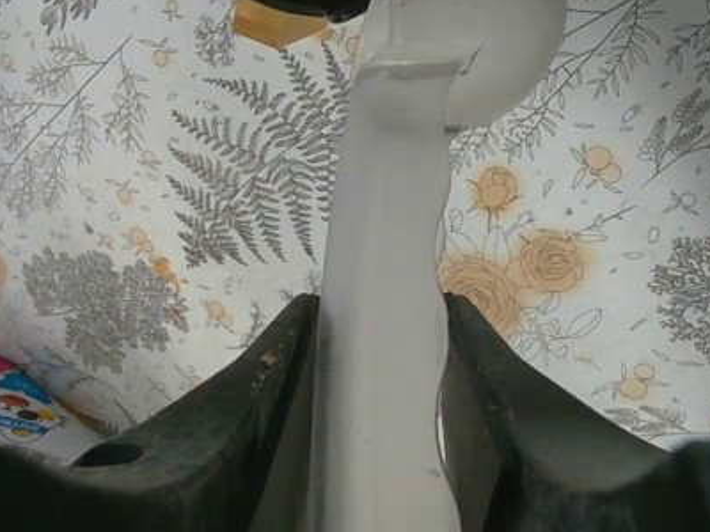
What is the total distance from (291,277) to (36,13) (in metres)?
0.188

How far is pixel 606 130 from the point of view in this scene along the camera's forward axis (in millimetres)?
286

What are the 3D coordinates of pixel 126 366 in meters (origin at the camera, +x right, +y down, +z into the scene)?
(-0.142, 0.062, 0.490)

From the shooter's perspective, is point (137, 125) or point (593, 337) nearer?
point (593, 337)

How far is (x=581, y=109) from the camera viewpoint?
286mm

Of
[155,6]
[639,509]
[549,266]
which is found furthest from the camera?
[155,6]

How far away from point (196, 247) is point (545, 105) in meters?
0.208

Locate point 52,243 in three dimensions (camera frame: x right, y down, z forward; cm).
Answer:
(-18.2, -1.4, 47.0)

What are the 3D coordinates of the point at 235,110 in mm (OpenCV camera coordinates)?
(-56, -74, 361)

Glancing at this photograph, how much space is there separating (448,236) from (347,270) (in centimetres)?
21.0

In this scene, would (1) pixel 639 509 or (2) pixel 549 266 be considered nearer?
(1) pixel 639 509

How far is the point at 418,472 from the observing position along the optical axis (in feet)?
0.406

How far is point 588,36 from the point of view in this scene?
0.273 metres

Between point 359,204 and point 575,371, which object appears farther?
point 575,371

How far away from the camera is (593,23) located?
0.270 m

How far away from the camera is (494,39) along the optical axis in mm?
154

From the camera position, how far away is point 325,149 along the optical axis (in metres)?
0.348

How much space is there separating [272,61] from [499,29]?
20.2cm

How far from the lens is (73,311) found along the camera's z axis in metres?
0.490

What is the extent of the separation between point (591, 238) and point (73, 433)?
0.358m

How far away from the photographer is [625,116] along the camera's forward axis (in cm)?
28.0

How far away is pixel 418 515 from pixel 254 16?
0.683 ft

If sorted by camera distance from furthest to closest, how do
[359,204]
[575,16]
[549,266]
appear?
1. [549,266]
2. [575,16]
3. [359,204]
